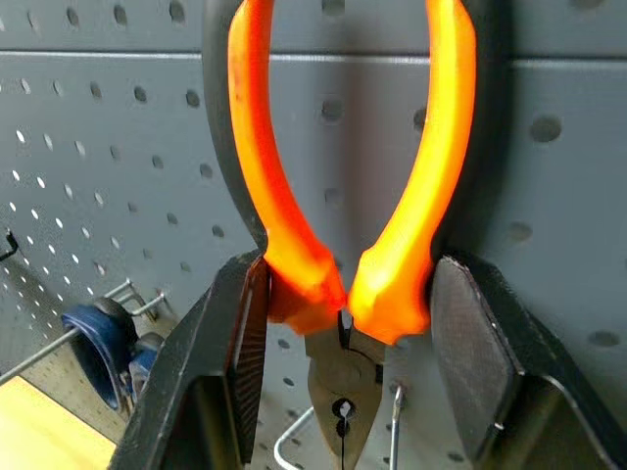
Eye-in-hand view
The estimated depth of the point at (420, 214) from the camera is 7.8cm.
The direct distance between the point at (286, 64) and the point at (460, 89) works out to 4.8cm.
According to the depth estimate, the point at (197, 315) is 7.1cm from the camera.
